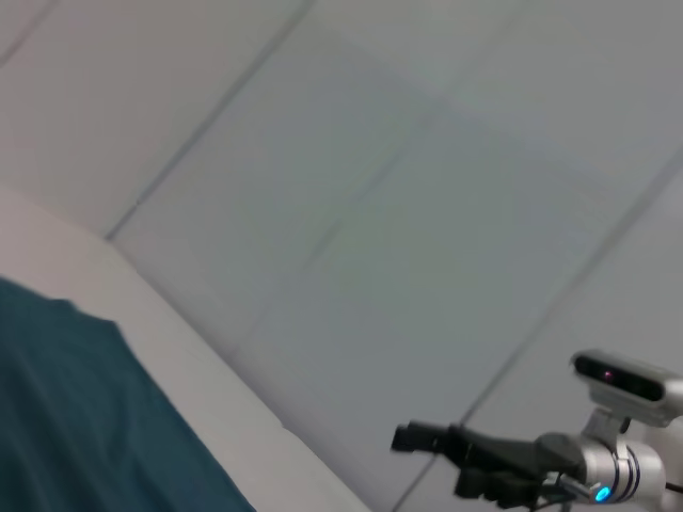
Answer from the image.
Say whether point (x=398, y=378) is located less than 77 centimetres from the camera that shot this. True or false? false
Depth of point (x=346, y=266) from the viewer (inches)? 43.4 inches
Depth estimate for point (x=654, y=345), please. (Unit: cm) 88.4 centimetres
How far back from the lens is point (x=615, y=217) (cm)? 95.6 centimetres
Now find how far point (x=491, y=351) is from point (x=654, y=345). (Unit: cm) 21.5 centimetres
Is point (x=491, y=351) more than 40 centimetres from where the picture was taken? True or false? true
